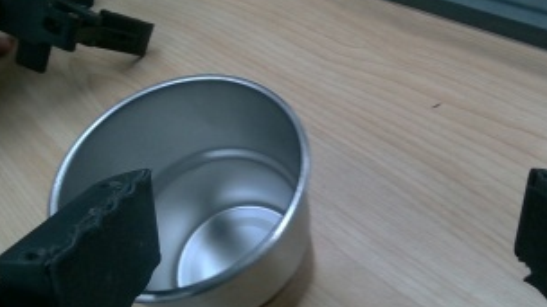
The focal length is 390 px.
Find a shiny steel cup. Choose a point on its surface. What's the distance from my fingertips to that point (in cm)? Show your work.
Where the fingertips would meet: pixel (334, 182), depth ≈ 11.2 cm
Shiny steel cup: pixel (204, 128), depth ≈ 15.7 cm
Ahead = object depth − fingertip depth = 15.7 − 11.2 = 4.5 cm
Right of the fingertips ≈ -4.8 cm
Down from the fingertips ≈ -1.9 cm
Straight-line distance = √(ahead² + right² + down²) = √(4.5² + (-4.8)² + (-1.9)²) = 6.8 cm
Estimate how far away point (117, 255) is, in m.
0.072
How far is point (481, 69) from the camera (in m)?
0.242
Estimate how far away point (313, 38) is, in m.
0.276
